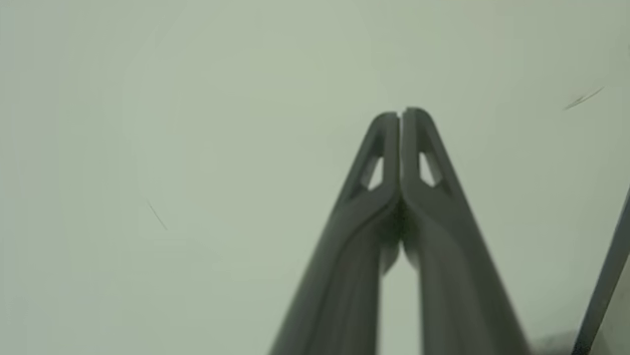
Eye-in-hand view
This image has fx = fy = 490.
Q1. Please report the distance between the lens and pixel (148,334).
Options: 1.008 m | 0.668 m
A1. 1.008 m

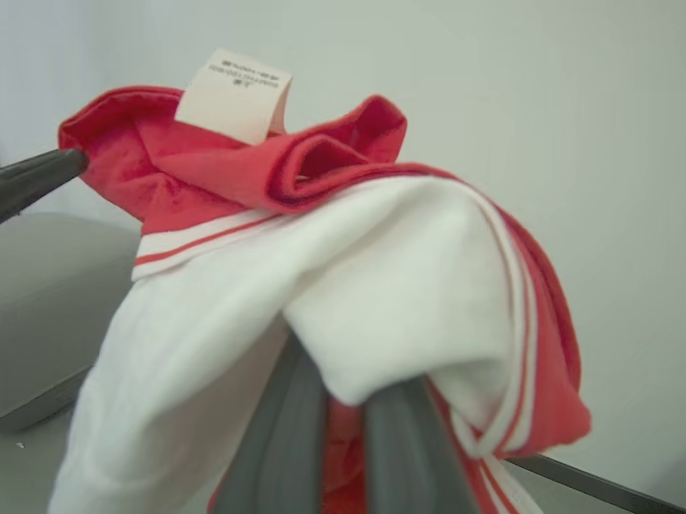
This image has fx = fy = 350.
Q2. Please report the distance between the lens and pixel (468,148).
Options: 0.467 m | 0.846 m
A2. 0.467 m

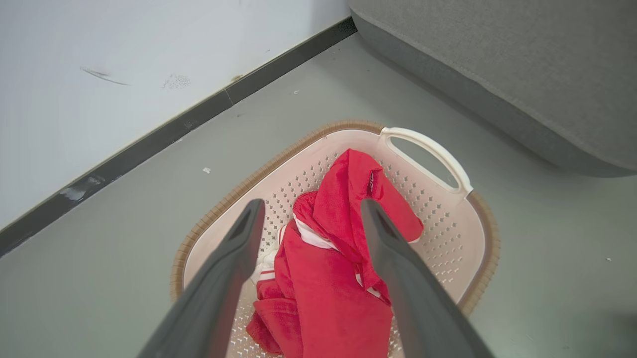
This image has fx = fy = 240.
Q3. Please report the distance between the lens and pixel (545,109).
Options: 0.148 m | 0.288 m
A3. 0.288 m

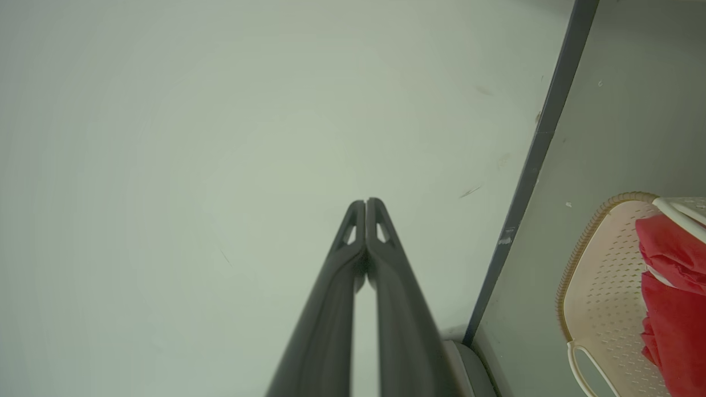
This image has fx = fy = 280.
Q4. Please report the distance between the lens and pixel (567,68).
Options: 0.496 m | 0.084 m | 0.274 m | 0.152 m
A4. 0.496 m

